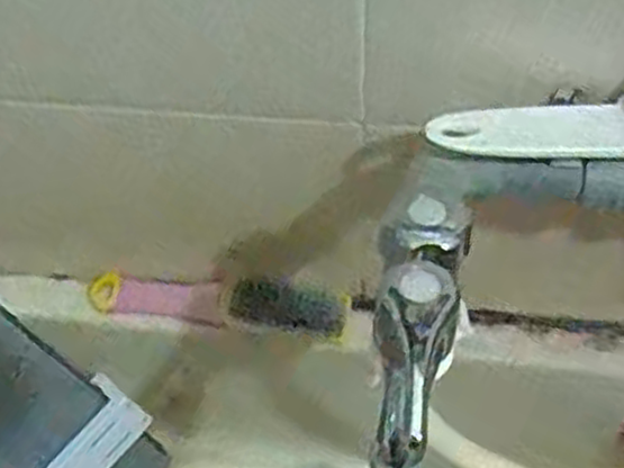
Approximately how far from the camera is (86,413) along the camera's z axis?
0.619 m

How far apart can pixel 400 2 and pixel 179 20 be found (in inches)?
8.14

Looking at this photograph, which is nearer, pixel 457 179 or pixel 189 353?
pixel 457 179

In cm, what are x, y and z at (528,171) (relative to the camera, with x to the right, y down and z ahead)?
(9.7, -2.8, 38.3)

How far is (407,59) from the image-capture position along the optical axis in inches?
27.20

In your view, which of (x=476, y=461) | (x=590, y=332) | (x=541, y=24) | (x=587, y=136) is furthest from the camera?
(x=541, y=24)

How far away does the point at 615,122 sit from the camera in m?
0.373

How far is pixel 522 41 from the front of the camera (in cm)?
67.4

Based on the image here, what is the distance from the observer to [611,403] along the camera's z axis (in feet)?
1.971

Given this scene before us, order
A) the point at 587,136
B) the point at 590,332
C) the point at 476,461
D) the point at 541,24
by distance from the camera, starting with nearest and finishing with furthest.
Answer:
the point at 587,136
the point at 476,461
the point at 590,332
the point at 541,24

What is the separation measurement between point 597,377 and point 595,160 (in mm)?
255

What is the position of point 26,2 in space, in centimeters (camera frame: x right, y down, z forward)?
(-25.1, -20.3, 74.4)

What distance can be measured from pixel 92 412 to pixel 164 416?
0.244 feet

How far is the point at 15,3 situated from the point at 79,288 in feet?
0.956

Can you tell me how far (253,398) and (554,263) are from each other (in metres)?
0.260

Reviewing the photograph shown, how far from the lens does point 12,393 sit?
0.581m

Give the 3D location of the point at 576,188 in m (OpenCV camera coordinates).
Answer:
(0.118, -0.020, 0.383)

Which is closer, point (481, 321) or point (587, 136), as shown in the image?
point (587, 136)

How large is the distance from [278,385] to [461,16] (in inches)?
13.00

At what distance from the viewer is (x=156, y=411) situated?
67.7 centimetres

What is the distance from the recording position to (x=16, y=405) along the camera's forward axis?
0.586 metres

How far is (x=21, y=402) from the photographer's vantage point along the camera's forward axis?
58.8 cm

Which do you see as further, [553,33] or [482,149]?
[553,33]
